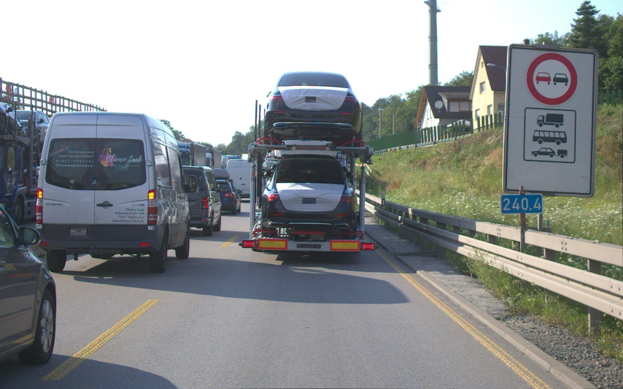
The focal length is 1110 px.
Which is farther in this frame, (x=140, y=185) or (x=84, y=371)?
(x=140, y=185)

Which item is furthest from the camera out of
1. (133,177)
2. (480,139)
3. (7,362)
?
(480,139)

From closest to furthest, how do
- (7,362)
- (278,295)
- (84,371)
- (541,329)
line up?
(7,362), (84,371), (541,329), (278,295)

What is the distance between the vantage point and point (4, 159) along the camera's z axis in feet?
113

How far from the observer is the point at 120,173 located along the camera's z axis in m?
17.2

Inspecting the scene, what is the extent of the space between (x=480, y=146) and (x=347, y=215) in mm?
57802

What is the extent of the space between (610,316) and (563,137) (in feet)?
19.6

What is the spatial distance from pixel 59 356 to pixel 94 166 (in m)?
7.58

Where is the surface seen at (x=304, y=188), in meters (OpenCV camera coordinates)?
(-0.09, -0.05, 20.70)

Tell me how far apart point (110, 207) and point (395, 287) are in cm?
454

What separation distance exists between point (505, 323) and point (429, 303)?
2.54 meters

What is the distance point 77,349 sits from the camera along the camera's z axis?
33.1 ft

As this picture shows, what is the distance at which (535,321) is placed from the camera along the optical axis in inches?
500

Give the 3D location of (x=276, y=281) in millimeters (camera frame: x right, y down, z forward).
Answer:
(-517, 1412, 17427)

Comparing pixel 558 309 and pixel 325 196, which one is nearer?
pixel 558 309

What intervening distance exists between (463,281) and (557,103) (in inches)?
140

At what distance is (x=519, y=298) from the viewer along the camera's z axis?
1338 centimetres

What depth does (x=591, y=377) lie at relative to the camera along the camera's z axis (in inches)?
351

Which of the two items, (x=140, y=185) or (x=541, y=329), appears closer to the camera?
(x=541, y=329)

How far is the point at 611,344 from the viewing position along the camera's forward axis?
10075 millimetres

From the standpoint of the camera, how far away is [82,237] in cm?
1727

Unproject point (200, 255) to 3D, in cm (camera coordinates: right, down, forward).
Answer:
(-225, 133, 2289)

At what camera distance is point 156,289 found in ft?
51.7
